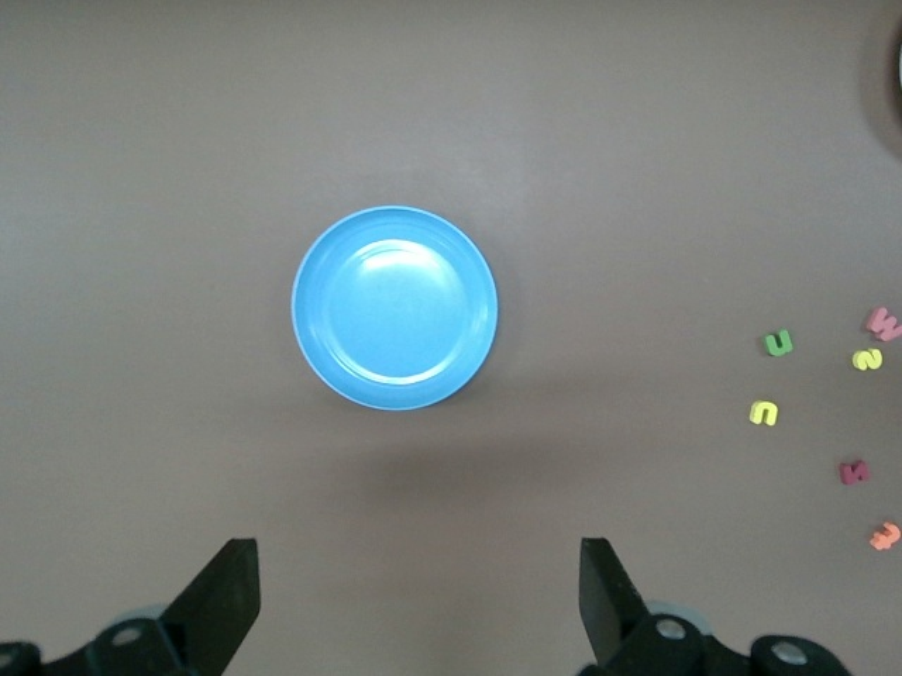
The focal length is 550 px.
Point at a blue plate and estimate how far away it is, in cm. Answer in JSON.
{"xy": [395, 306], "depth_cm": 54.3}
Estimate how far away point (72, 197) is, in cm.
53.2
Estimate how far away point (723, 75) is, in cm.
52.0
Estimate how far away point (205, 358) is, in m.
0.554
